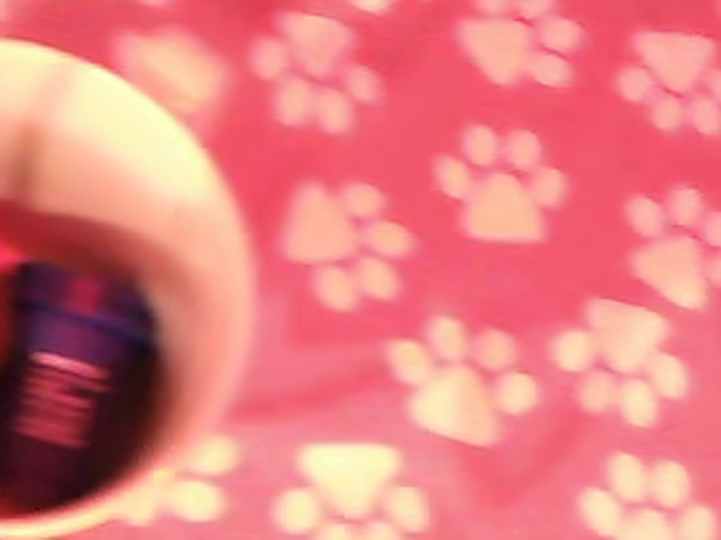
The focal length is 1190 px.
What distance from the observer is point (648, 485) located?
0.296 m

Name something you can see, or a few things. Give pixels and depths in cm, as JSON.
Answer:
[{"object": "dark blue coffee capsule", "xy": [56, 390], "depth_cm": 22.0}]

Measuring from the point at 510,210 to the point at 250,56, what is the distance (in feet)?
0.245

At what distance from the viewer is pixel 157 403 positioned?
0.749ft

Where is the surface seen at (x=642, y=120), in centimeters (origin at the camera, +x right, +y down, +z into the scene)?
(7.2, -3.8, 33.0)

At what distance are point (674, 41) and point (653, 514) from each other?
12.8 cm

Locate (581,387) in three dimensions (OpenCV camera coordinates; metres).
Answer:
(0.053, 0.029, 0.299)

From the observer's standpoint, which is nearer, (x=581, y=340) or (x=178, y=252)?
(x=178, y=252)

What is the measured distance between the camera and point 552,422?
29.3 cm

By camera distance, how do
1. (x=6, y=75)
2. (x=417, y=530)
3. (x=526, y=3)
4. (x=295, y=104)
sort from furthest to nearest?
1. (x=526, y=3)
2. (x=295, y=104)
3. (x=417, y=530)
4. (x=6, y=75)

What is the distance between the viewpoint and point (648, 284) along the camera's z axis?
1.031 feet

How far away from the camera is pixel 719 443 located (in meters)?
0.306

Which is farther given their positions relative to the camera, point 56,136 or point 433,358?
point 433,358

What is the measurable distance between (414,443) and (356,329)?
0.098ft

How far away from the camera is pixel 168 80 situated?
11.36 inches

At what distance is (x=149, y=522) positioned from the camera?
254 mm

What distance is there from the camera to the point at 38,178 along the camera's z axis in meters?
0.222

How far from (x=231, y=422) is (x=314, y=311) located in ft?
0.112
